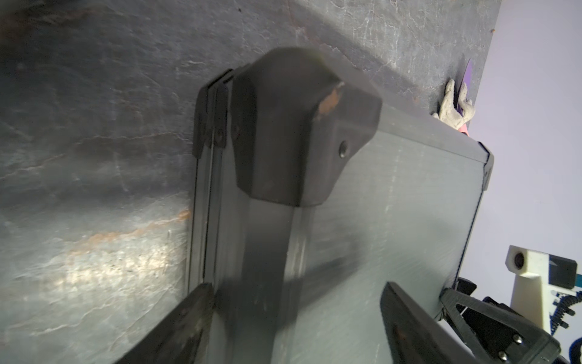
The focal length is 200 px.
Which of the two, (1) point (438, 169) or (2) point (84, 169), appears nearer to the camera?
(2) point (84, 169)

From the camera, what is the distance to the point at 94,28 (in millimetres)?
99

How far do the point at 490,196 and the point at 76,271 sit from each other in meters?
0.719

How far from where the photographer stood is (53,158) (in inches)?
3.92

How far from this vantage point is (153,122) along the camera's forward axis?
120 millimetres

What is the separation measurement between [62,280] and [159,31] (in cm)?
13.8

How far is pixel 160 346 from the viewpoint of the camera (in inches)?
2.45

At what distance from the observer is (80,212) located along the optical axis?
109mm

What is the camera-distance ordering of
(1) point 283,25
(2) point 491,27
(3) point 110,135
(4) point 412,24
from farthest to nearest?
(2) point 491,27 > (4) point 412,24 > (1) point 283,25 > (3) point 110,135

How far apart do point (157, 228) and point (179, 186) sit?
0.094 feet

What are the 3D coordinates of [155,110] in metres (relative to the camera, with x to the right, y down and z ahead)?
(-0.081, -0.038, 0.120)

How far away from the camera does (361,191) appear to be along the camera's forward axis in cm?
9.1

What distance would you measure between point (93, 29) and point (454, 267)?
1.238ft

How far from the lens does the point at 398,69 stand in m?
0.261

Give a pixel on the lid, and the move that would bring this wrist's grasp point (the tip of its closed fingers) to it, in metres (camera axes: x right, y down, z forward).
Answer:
(393,205), offset (0.055, -0.037, 0.018)

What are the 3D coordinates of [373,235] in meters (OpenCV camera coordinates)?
(0.042, 0.028, 0.107)

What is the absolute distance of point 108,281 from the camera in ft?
0.402

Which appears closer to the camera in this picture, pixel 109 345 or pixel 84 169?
pixel 84 169
